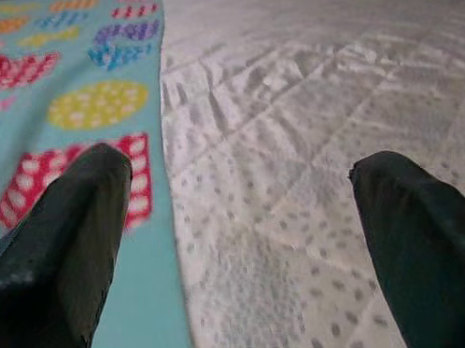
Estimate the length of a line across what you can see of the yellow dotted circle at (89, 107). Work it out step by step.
True span ≈ 13.3 cm
Edge pixels: (49, 117), (147, 93)
Apparent span = √((147 - 49)² + (117 - 93)²) = 101 px
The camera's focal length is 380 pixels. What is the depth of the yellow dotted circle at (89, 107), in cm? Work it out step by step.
Distance from the camera = focal length · true span / apparent span = 380 · 13.3 / 101 = 50.0 cm
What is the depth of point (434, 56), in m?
0.572
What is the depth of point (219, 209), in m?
0.327
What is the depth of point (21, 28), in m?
0.878
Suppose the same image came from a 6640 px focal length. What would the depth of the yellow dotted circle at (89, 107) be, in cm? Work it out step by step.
Distance from the camera = focal length · true span / apparent span = 6640 · 13.3 / 101 = 874.4 cm
